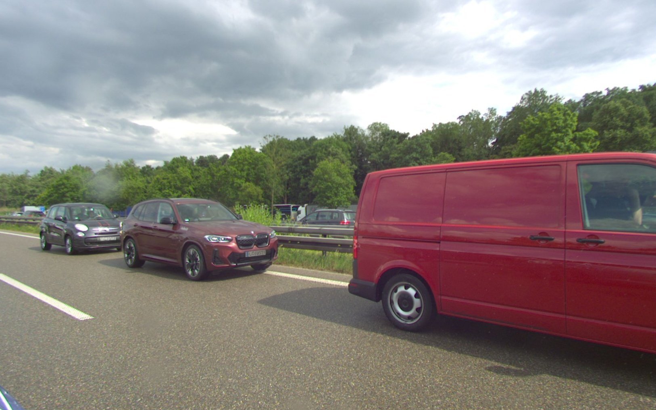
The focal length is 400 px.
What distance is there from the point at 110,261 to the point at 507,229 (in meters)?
11.0

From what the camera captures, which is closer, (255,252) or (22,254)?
(255,252)

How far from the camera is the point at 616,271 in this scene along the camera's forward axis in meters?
3.30

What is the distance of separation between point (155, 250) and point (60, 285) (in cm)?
183

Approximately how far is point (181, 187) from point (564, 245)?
2946 inches

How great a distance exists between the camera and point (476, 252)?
407 cm

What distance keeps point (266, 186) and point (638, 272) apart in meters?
58.3

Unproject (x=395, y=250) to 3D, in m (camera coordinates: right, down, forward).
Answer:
(0.78, 0.51, 4.69)

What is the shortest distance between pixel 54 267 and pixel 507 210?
10881 mm

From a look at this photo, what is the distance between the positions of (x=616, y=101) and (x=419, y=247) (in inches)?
2565

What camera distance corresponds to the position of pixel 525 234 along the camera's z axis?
12.4 ft

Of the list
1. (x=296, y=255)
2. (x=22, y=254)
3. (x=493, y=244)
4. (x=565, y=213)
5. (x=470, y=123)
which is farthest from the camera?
(x=470, y=123)

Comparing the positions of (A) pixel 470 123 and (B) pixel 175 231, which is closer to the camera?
(B) pixel 175 231

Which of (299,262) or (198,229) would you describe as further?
(299,262)

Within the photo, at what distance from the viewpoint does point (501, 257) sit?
12.8ft

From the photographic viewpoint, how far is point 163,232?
8617 millimetres

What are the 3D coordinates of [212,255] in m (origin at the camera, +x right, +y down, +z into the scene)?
(-2.22, 0.94, 7.67)

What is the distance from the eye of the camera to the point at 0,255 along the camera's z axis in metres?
13.3

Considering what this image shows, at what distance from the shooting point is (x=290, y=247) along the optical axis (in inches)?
403

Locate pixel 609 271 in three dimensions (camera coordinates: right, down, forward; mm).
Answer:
(2324, 531, 3357)

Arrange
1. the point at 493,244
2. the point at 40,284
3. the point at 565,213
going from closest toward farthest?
1. the point at 565,213
2. the point at 493,244
3. the point at 40,284

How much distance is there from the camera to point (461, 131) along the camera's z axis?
69.6 metres

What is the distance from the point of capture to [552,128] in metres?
31.5
